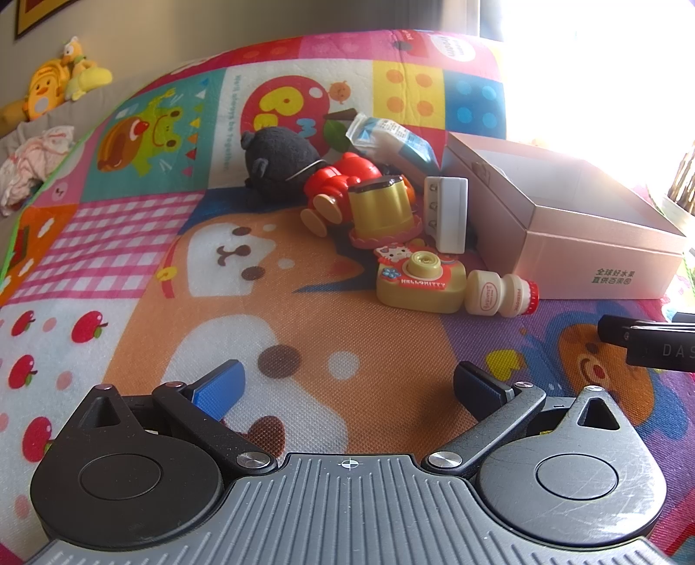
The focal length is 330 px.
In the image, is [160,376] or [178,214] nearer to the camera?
[160,376]

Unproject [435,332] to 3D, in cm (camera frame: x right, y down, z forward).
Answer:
(4.9, 2.6, 17.8)

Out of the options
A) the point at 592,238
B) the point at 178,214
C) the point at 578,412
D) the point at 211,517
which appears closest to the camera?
the point at 211,517

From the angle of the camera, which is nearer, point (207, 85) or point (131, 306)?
point (131, 306)

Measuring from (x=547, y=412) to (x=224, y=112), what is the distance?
0.43 m

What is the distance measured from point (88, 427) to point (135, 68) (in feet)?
4.59

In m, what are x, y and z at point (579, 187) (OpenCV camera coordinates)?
(0.300, -0.129, 0.329)

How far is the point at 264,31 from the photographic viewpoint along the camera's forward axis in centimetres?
88.8

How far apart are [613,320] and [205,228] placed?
1.082 ft

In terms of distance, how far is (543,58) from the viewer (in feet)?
1.31

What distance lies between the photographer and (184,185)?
1.119 feet

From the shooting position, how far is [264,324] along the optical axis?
18.2 centimetres

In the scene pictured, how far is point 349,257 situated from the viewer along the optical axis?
0.774 ft

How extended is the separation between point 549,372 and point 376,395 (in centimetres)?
10.0

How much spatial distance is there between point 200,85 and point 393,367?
0.43m

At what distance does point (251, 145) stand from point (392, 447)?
0.28 meters

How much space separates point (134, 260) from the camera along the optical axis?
231 mm

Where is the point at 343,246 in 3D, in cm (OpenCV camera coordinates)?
(-0.4, -3.1, 24.7)

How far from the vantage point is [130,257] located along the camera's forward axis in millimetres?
235

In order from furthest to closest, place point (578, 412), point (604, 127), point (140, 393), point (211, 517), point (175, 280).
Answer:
point (604, 127), point (175, 280), point (140, 393), point (578, 412), point (211, 517)

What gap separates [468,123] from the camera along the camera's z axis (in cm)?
38.5

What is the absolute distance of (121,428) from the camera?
6.2 cm
